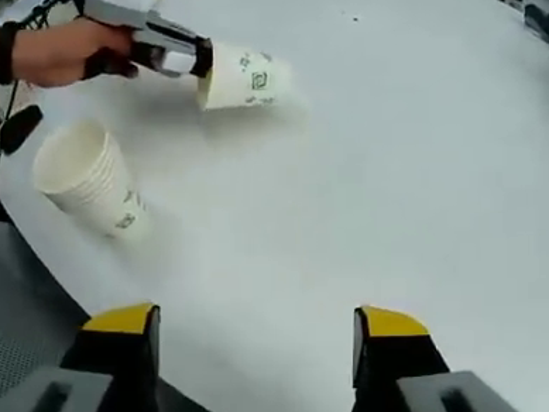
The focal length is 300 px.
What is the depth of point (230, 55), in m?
0.277
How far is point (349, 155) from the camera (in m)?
0.307
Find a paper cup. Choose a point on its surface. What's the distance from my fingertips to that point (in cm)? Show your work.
Where the fingertips would meet: pixel (278, 287), depth ≈ 12.8 cm
Paper cup: pixel (247, 78), depth ≈ 28.6 cm
Ahead = object depth - fingertip depth = 28.6 - 12.8 = 15.8 cm
Right of the fingertips ≈ -1.8 cm
Down from the fingertips ≈ -14.2 cm
Straight-line distance = √(ahead² + right² + down²) = √(15.8² + (-1.8)² + (-14.2)²) = 21.3 cm
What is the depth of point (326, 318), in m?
0.213
